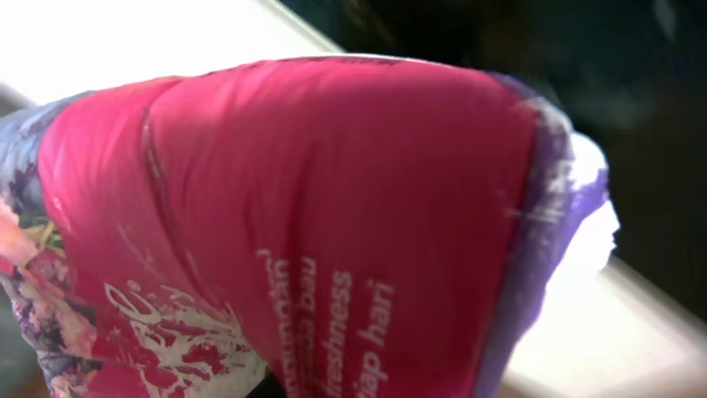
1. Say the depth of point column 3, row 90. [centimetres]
52.8 centimetres
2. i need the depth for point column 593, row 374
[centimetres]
87.7 centimetres
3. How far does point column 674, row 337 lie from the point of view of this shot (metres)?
0.799 metres
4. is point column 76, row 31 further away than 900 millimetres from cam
No
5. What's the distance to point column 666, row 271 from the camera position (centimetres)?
76.1 centimetres
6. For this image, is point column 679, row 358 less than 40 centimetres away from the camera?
No
